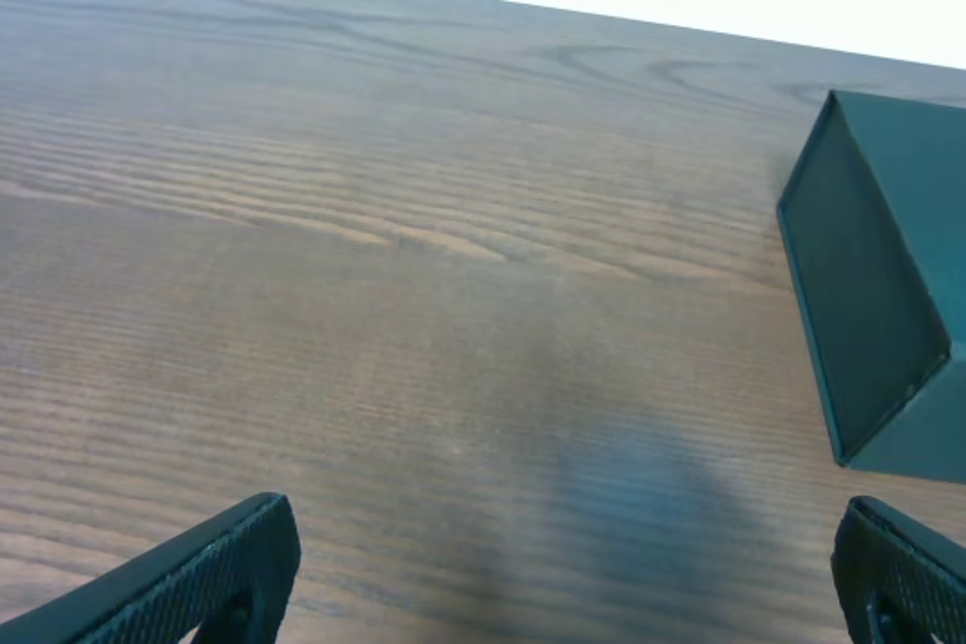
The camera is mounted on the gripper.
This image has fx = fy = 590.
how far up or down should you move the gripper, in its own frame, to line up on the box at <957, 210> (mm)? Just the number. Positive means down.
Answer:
-6
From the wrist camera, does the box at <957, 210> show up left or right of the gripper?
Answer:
right
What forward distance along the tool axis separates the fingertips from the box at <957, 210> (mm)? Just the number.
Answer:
169
